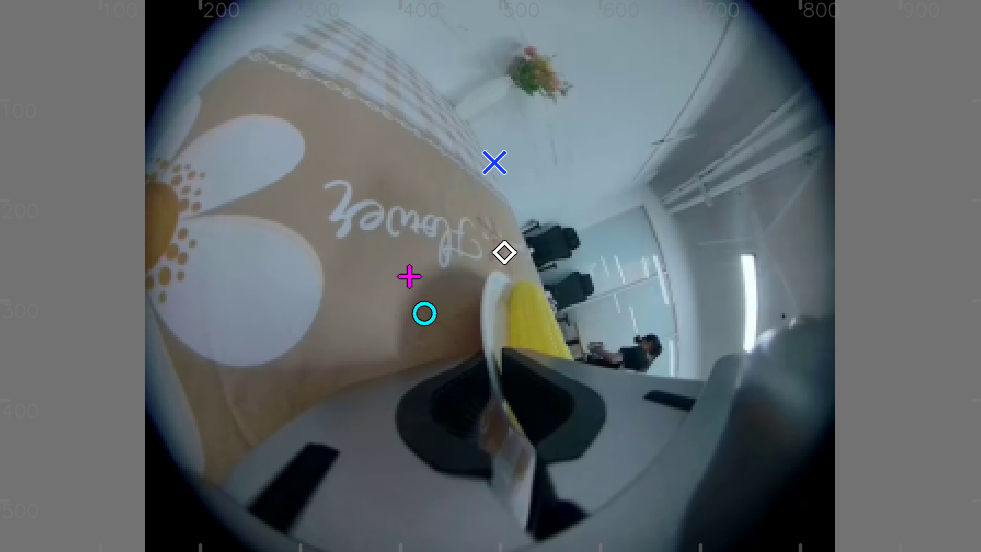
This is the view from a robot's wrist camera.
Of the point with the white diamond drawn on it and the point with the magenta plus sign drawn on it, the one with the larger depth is the point with the white diamond drawn on it.
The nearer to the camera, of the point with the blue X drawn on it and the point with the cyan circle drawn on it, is the point with the cyan circle drawn on it.
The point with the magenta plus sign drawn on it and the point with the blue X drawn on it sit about 34.8 inches from each other.
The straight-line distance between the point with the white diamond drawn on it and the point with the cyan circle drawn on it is 8.0 inches.
